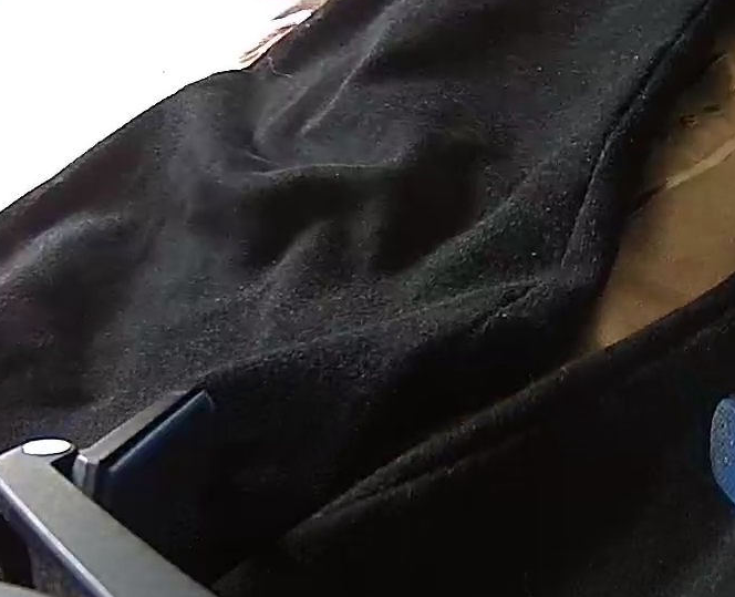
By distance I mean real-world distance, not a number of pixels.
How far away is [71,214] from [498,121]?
0.493 feet

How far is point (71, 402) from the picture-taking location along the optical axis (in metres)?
0.21

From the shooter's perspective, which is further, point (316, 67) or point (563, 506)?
point (316, 67)

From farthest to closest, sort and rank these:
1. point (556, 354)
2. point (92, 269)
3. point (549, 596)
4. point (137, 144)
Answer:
point (137, 144) > point (92, 269) > point (556, 354) > point (549, 596)

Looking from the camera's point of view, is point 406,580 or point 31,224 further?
point 31,224

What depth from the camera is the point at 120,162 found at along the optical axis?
282mm

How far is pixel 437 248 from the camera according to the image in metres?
0.21

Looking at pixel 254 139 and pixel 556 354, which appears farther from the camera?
pixel 254 139

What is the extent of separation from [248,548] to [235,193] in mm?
121

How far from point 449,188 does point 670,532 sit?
11.2 centimetres

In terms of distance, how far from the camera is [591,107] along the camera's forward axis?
213 millimetres

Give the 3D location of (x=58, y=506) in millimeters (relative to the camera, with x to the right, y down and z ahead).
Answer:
(-35, 24, 87)

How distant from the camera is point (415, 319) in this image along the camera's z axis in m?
0.18

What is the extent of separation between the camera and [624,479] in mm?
144

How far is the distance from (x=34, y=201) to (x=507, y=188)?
175mm

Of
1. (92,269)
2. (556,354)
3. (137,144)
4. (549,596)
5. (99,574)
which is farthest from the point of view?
(137,144)

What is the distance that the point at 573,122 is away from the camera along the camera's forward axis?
8.49 inches

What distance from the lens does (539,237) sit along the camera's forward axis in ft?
0.63

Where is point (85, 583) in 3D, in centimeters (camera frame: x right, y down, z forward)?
(-2.7, 2.7, 7.2)

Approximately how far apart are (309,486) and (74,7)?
42.9cm

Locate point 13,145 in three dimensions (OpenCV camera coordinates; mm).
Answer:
(-168, -67, 359)

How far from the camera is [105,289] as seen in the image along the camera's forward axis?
23.4 centimetres

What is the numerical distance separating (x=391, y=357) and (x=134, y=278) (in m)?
0.10
